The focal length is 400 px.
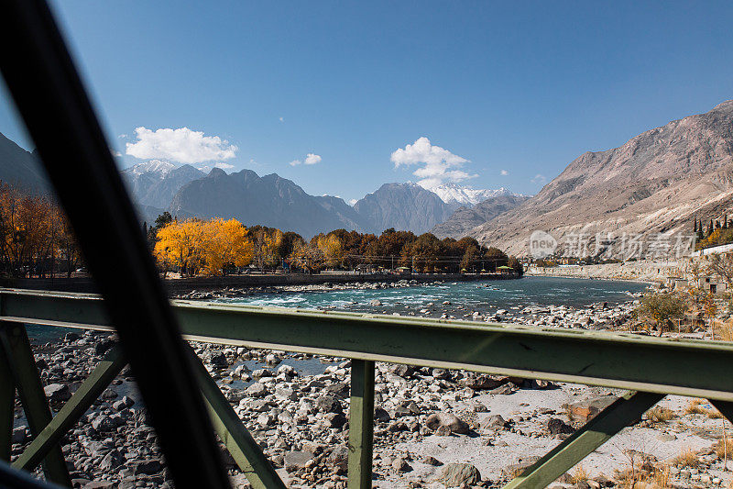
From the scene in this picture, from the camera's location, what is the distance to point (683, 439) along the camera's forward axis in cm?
603

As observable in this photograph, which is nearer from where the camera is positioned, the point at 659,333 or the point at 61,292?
the point at 61,292

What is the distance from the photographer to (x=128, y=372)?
5.22 feet

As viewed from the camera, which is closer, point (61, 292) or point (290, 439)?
point (61, 292)

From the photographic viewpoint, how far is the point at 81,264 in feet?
5.45

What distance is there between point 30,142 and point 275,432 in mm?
6690

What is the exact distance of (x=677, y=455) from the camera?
548 centimetres

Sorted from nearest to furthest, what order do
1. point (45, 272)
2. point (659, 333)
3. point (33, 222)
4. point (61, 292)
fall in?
point (61, 292)
point (33, 222)
point (45, 272)
point (659, 333)

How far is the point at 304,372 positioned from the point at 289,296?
110 feet

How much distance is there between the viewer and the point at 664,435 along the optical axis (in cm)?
624

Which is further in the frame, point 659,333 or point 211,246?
point 211,246

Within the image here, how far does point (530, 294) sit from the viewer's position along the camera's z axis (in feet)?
156

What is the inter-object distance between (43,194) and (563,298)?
46.8 meters

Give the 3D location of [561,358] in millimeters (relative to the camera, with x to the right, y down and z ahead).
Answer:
(746, 435, 1522)

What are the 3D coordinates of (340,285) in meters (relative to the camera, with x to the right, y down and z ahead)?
(-4.03, 6.37, 61.34)

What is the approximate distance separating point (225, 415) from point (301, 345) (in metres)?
0.47

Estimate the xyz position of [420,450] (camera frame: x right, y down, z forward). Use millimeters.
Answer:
(854, 3271, 6332)

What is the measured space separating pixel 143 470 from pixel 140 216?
5.47 m

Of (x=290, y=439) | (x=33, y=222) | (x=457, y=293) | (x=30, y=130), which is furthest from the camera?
(x=457, y=293)

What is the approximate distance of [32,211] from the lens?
2709 mm

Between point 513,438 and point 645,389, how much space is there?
6.19 metres

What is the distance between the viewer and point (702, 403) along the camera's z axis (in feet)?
25.0

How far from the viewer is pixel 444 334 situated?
1658mm
